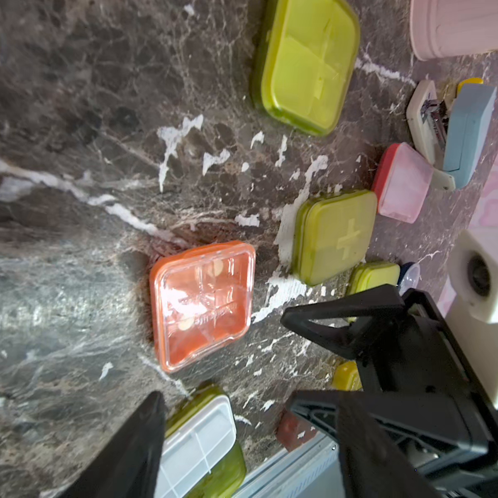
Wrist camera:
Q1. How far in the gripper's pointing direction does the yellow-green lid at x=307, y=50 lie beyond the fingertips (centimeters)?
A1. 12 cm

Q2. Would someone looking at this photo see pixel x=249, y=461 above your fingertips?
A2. no

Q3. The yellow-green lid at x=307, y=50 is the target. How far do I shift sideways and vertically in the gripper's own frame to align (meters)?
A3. 0.03 m to the right and 0.11 m up

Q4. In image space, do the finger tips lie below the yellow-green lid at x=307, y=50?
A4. yes

